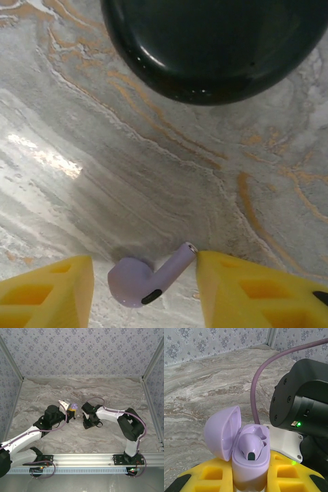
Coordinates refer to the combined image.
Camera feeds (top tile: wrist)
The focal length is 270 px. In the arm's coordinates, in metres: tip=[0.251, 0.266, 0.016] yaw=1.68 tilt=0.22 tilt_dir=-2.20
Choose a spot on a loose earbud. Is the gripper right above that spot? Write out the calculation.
Loose earbud: pixel (144, 277)
Going straight down, the gripper lands at: (144, 265)
Gap right in the image ~ 0.000 m
Gap up in the image ~ -0.002 m
Image right, in the arm's axes = (cos(yaw), sin(yaw)) = (cos(1.68), sin(1.68)) = (-0.109, 0.994)
Image up, in the arm's axes = (-sin(yaw), cos(yaw)) = (-0.994, -0.109)
Move = gap right * image right + gap up * image up = 0.000 * (-0.109, 0.994) + (-0.002) * (-0.994, -0.109) = (0.002, 0.000) m
Goal = tip + move = (0.251, 0.266) + (0.002, 0.000) = (0.253, 0.266) m
Length of the move = sqrt(0.002**2 + 0.000**2) = 0.002 m
Lined up (within 0.02 m)? 0.002 < 0.02, so yes
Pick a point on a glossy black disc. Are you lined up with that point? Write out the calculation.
Glossy black disc: pixel (216, 41)
Going straight down, the gripper lands at: (144, 265)
Gap right in the image ~ 0.019 m
Gap up in the image ~ 0.069 m
Image right, in the arm's axes = (cos(yaw), sin(yaw)) = (cos(1.68), sin(1.68)) = (-0.109, 0.994)
Image up, in the arm's axes = (-sin(yaw), cos(yaw)) = (-0.994, -0.109)
Move = gap right * image right + gap up * image up = 0.019 * (-0.109, 0.994) + 0.069 * (-0.994, -0.109) = (-0.071, 0.011) m
Goal = tip + move = (0.251, 0.266) + (-0.071, 0.011) = (0.180, 0.277) m
Length of the move = sqrt((-0.071)**2 + 0.011**2) = 0.072 m
Lined up (within 0.02 m)? 0.072 >= 0.02, so no
